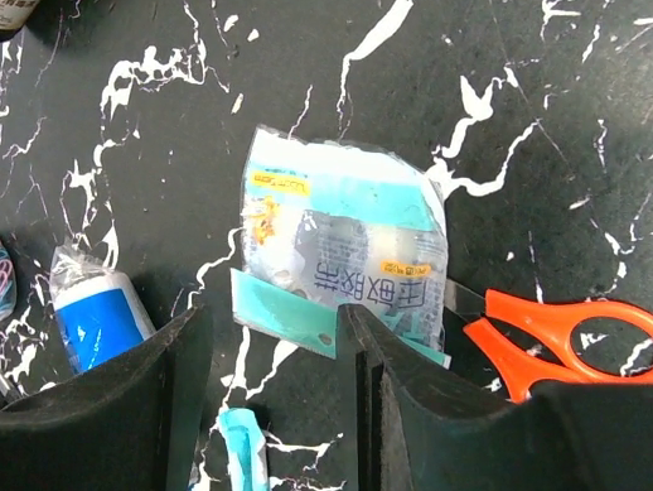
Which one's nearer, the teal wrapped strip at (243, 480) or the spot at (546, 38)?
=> That would be the spot at (546, 38).
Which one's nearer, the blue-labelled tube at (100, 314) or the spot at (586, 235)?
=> That would be the spot at (586, 235).
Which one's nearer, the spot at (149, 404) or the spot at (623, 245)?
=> That would be the spot at (149, 404).
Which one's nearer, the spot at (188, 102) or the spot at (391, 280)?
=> That would be the spot at (391, 280).
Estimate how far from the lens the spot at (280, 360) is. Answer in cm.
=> 18.6cm from the camera.
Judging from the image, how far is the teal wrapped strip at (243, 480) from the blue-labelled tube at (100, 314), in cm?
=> Estimated: 8.8cm.
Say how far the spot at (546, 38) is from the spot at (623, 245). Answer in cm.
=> Roughly 5.6cm in a straight line.
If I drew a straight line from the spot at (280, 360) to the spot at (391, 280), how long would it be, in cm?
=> 6.4cm
